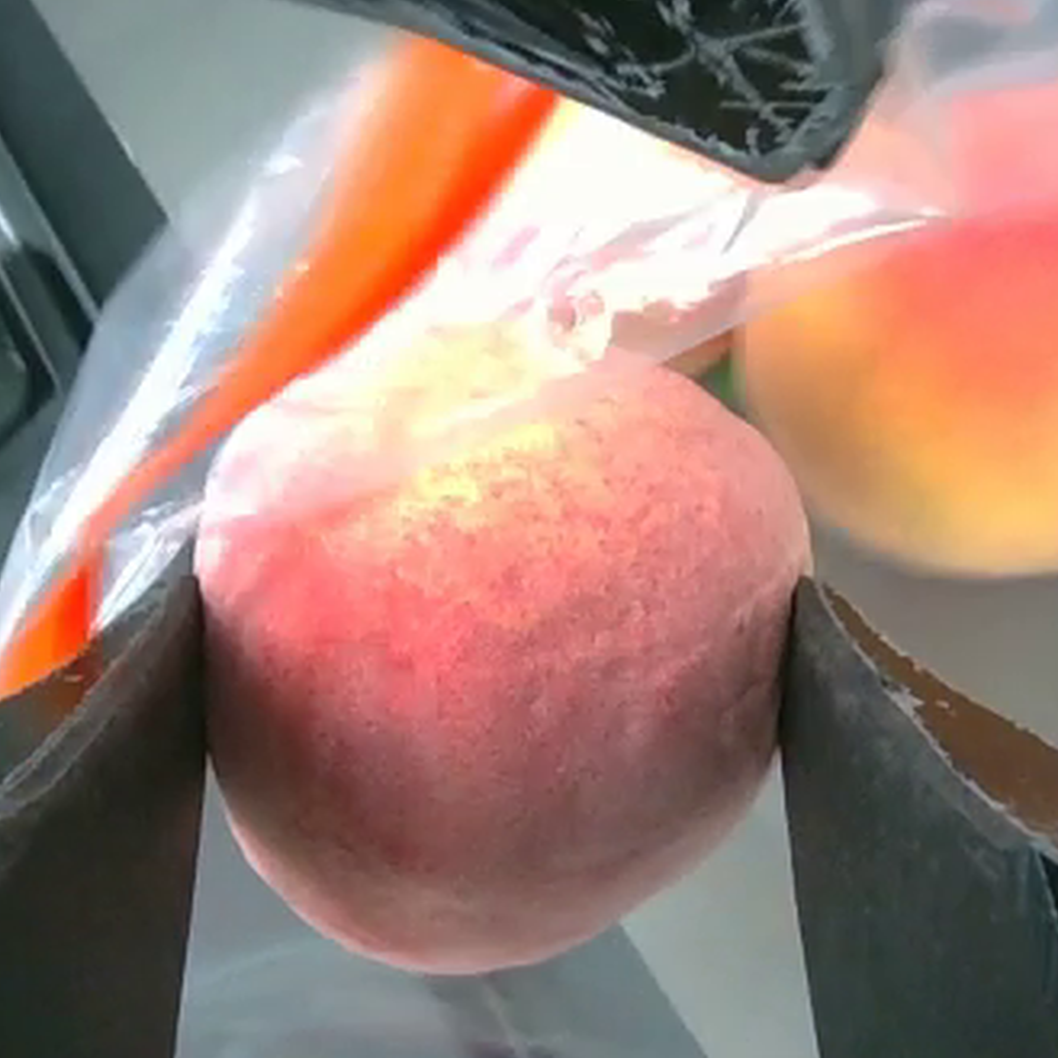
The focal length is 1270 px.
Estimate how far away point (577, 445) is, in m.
0.13
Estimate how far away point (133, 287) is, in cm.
32.0
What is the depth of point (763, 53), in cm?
8.1
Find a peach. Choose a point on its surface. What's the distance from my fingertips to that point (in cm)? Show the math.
Where the fingertips would meet: at (508, 606), depth: about 14.9 cm
Peach: at (500, 651), depth: about 12.1 cm
Forward = object depth - fingertip depth = 12.1 - 14.9 = -2.8 cm
Right of the fingertips: about 0.0 cm
Down from the fingertips: about 0.0 cm
Distance = sqrt(forward^2 + right^2 + down^2) = sqrt((-2.8)^2 + 0.0^2 + 0.0^2) = 2.8 cm
